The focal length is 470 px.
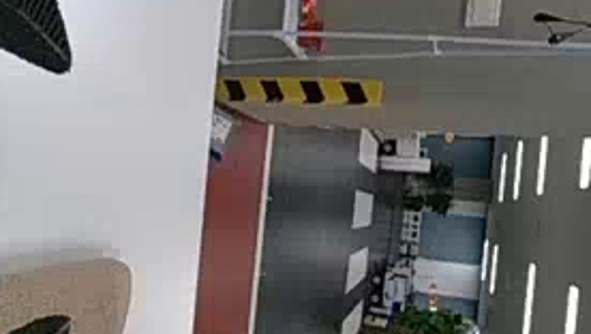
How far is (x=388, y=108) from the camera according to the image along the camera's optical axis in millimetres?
2184

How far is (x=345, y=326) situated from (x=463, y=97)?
5.488 metres

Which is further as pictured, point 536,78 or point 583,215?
point 583,215

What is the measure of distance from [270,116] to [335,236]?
3121 millimetres

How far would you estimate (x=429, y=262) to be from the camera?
1321.4 cm

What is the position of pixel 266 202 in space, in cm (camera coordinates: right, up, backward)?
(-20.6, -24.8, -321.4)

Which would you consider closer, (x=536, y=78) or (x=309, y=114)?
(x=536, y=78)

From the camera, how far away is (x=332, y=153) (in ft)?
16.699

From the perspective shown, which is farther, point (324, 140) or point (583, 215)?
point (583, 215)

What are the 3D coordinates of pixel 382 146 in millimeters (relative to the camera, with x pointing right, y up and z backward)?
(1634, 376, -9073)

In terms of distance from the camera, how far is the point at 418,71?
77.05 inches

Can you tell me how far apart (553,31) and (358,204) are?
17.306ft

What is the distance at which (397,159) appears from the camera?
29.174ft

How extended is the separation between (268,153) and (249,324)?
1.183m

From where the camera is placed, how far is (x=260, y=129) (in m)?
2.956

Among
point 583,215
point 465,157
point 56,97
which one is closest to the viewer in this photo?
point 56,97

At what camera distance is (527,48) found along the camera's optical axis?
1822 mm

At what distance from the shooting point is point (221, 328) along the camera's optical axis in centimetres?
269.4

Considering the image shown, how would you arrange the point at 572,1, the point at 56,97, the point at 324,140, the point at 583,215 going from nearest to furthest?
1. the point at 56,97
2. the point at 572,1
3. the point at 324,140
4. the point at 583,215

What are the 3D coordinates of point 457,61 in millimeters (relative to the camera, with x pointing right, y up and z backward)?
(634, 417, -1915)

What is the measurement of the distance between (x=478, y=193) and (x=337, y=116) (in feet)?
38.845

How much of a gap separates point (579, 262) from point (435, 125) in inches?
166.04

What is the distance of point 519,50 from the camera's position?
1.830m
